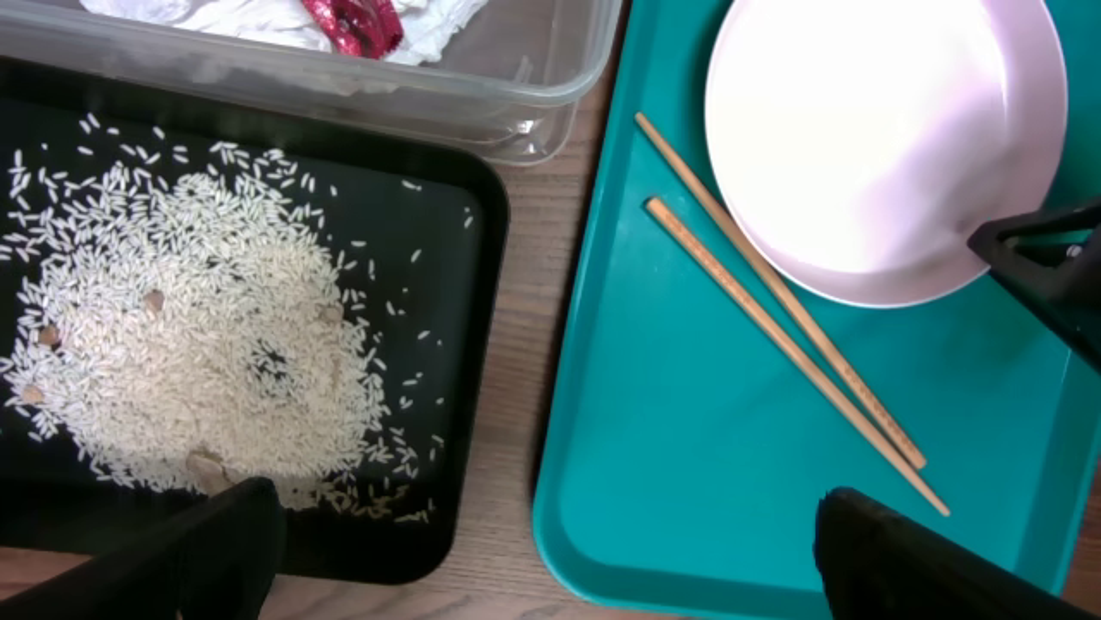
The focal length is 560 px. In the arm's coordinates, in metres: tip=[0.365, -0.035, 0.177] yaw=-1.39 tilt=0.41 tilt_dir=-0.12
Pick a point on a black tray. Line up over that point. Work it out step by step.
Black tray: at (66, 514)
Going straight down, the gripper lands at: (501, 354)
Error right in the image ≈ -0.196 m
Error up in the image ≈ -0.070 m
Image right, in the arm's axes = (cos(yaw), sin(yaw)) = (cos(-1.39), sin(-1.39)) = (0.180, -0.984)
Image up, in the arm's axes = (-sin(yaw), cos(yaw)) = (0.984, 0.180)
Move = error right × image right + error up × image up = -0.196 × (0.180, -0.984) + (-0.070) × (0.984, 0.180) = (-0.104, 0.180) m
Goal = tip + move = (0.365, -0.035) + (-0.104, 0.180) = (0.261, 0.145) m
Length of the move = √((-0.104)² + 0.180²) = 0.208 m
Lined up already (within 0.02 m)? 0.208 ≥ 0.02, so no
